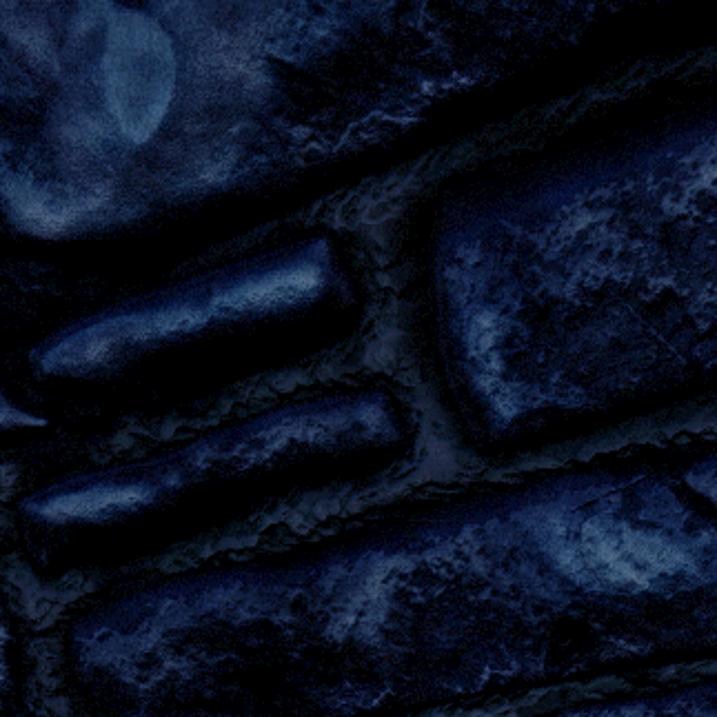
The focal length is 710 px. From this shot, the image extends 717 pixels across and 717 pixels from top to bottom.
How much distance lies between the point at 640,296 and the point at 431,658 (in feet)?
2.14

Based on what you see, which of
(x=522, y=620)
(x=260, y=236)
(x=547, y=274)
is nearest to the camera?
(x=260, y=236)

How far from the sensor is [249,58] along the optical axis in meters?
0.83

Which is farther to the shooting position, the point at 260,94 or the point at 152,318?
the point at 152,318

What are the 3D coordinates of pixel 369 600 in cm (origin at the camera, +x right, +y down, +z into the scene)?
(0, 36, 119)

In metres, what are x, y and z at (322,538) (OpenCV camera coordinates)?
(-0.06, 0.26, 1.13)

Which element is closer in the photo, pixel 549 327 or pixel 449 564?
pixel 549 327

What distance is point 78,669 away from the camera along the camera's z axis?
117 centimetres

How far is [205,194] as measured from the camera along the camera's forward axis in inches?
34.9

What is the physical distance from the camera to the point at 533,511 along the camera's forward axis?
1168mm

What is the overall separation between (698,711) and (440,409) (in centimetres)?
71

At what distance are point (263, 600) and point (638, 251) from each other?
748mm

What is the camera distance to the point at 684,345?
1.09m

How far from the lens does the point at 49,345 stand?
0.93m

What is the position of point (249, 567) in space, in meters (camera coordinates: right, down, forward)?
(-0.18, 0.31, 1.13)

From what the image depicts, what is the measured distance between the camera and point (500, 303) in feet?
3.35

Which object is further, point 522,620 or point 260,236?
point 522,620

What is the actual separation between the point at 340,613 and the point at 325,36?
2.84 feet

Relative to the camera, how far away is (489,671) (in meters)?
1.28

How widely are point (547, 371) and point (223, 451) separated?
472 millimetres

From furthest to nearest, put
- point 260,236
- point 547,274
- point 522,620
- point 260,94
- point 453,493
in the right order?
point 522,620, point 453,493, point 547,274, point 260,236, point 260,94

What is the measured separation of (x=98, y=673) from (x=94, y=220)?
75cm

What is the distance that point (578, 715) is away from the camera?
4.42 ft
